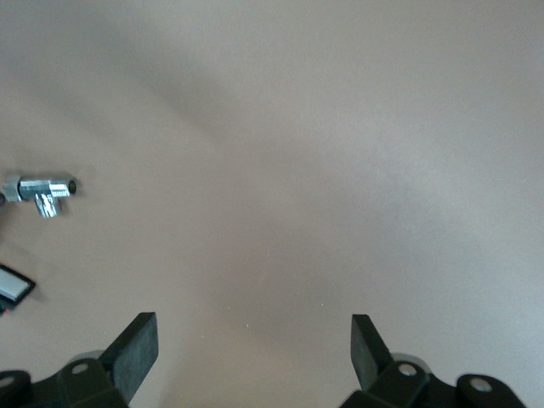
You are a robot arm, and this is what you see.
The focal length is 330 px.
Along the tool's pointing axis, how far past the tip is the silver fitting near [38, 189] in millimetres? Answer in a sentence.

Measured along the approach axis, the fingertips are short of the silver fitting near [38, 189] by 153 millimetres.

Operator question: how far should I jog the arm left/right and up/down to center on the silver fitting near [38, 189] in millimetres? Answer in a sentence.

Aligning the claw with the silver fitting near [38, 189] in the end effector's frame takes 215 millimetres to the left and 66 millimetres up.

